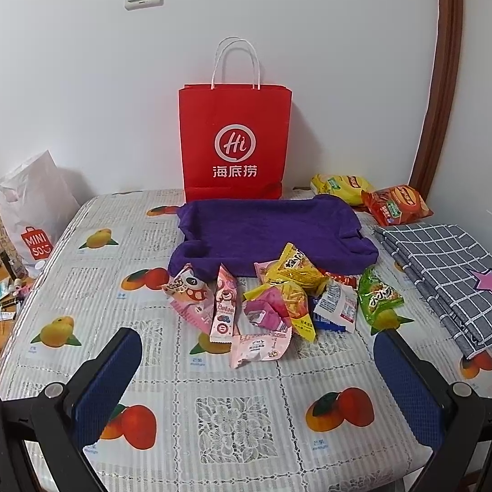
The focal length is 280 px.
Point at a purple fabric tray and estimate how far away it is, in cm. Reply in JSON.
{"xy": [234, 233], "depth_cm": 53.6}
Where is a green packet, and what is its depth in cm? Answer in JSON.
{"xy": [377, 296], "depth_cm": 37.8}
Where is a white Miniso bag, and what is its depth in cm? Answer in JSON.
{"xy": [35, 203], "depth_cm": 48.5}
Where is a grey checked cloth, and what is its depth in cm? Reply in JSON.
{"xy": [468, 288], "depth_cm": 39.4}
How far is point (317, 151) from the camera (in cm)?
70.2
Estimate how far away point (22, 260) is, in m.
0.583
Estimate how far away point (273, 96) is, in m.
0.491
